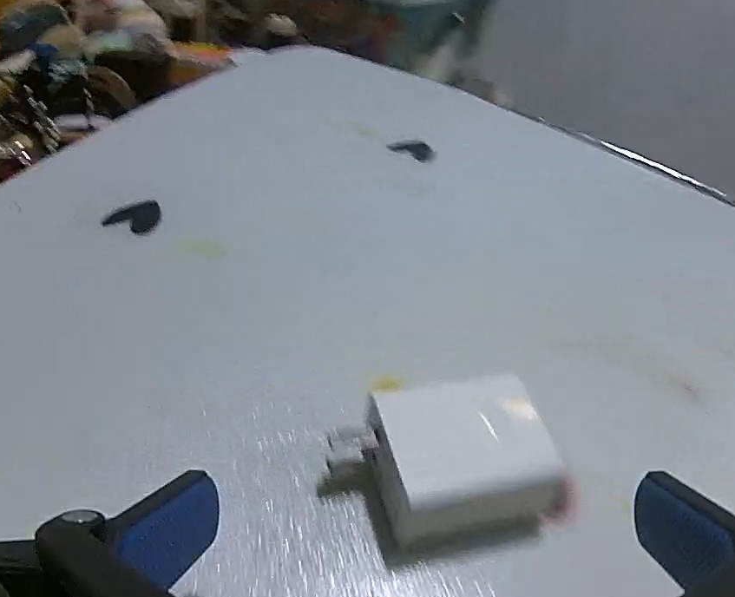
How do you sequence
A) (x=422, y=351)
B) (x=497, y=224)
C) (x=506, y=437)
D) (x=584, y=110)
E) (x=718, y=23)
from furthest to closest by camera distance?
(x=584, y=110), (x=718, y=23), (x=497, y=224), (x=422, y=351), (x=506, y=437)

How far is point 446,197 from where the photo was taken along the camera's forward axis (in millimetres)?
351

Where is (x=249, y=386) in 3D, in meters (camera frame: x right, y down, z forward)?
(-0.045, 0.033, 0.241)

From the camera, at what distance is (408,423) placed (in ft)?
0.658

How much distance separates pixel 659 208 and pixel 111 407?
326 millimetres

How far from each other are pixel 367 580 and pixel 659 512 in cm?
10.4

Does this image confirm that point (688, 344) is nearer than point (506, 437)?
No

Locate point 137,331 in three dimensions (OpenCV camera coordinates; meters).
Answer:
(-0.095, 0.013, 0.256)

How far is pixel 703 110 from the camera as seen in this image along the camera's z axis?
865mm

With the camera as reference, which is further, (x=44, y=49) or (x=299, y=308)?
(x=44, y=49)

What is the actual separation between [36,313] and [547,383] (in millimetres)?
219

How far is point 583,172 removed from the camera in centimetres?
39.3

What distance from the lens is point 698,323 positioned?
0.294 meters

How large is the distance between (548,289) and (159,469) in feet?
0.636

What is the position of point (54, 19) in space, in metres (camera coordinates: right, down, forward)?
(-0.418, -0.368, 0.728)

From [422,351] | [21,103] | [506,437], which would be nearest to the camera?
[506,437]

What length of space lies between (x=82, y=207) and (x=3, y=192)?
0.058 metres

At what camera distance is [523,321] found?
283mm

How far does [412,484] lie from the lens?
184mm

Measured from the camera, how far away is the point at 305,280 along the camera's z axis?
28.9 centimetres

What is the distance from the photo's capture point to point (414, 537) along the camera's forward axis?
0.638ft

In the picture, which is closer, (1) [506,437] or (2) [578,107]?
(1) [506,437]

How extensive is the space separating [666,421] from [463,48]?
80.8 centimetres
